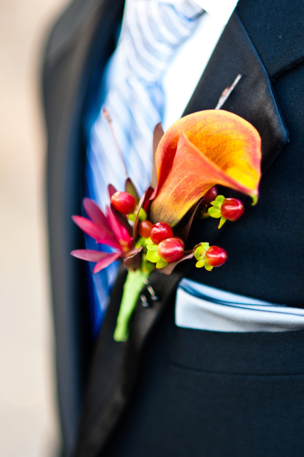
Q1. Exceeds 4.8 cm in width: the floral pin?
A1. yep

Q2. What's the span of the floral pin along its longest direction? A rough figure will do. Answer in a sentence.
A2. The object referred to as the floral pin is roughly 12 cm long.

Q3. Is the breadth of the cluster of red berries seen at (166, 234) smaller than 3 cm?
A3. nope

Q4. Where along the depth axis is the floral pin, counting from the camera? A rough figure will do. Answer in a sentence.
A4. The floral pin is at a depth of 18 cm.

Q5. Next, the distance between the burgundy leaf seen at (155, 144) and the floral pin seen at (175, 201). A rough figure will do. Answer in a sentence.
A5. distance from the burgundy leaf seen at (155, 144) to the floral pin seen at (175, 201) is roughly 4 cm

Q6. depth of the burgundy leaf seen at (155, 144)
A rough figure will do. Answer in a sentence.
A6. The burgundy leaf seen at (155, 144) has a depth from the camera of 19 cm.

